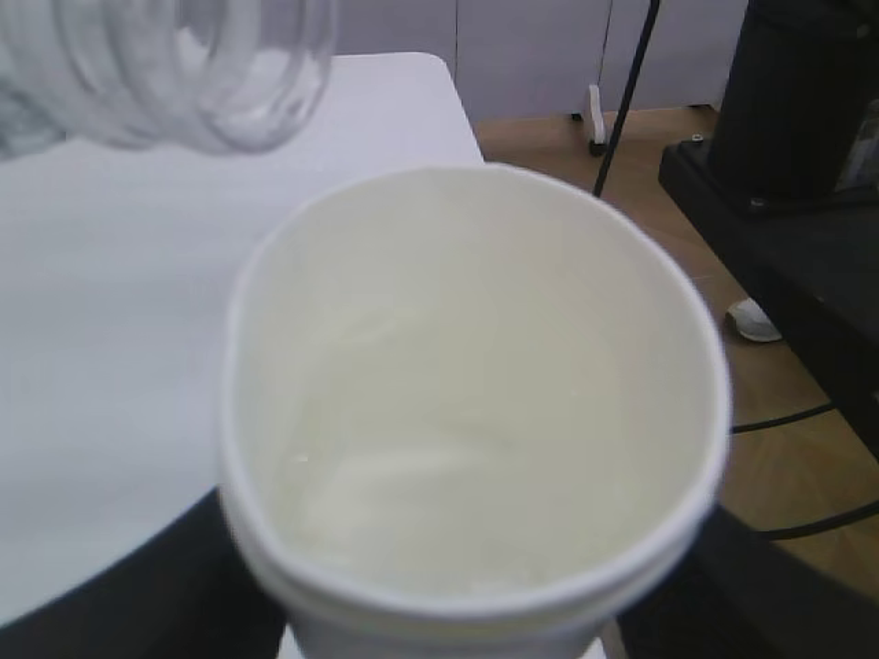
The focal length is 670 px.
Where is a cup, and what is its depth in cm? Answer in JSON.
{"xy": [404, 243], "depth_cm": 11.7}
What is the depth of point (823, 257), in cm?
32.6
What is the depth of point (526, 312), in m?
0.123
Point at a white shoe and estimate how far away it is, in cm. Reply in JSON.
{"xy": [756, 326], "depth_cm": 145.6}
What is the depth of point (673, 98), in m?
2.187
